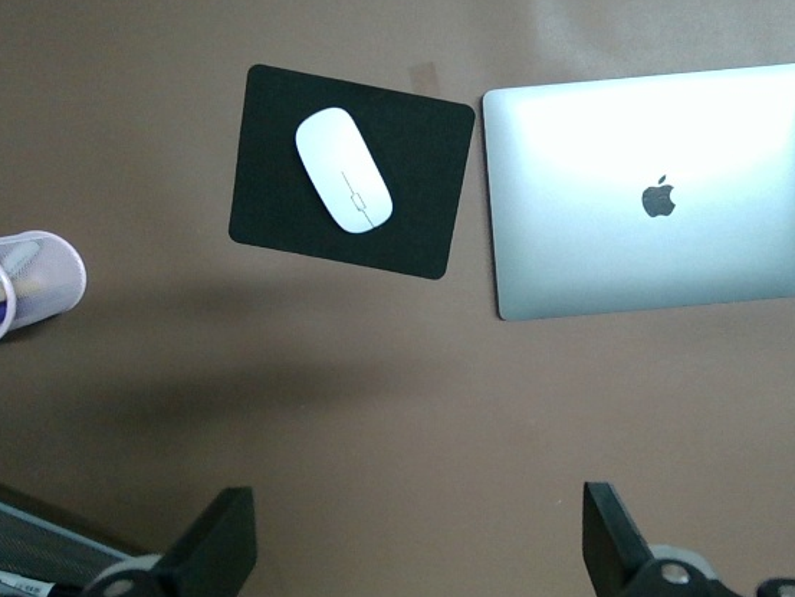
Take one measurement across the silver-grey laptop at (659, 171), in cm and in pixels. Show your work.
Physical size ≈ 20.8 cm
Endpoints: (651, 77), (671, 305)
Size in the image = √((671 − 651)² + (305 − 77)²) = 229 px
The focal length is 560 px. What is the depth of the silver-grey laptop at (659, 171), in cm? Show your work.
Distance from the camera = focal length × physical size / size in the image = 560 × 20.8 / 229 = 50.9 cm
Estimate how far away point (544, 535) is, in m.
0.583
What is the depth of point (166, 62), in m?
0.490
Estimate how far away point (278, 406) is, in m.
0.555
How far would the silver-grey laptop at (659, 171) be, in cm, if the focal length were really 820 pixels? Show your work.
Distance from the camera = focal length × physical size / size in the image = 820 × 20.8 / 229 = 74.5 cm
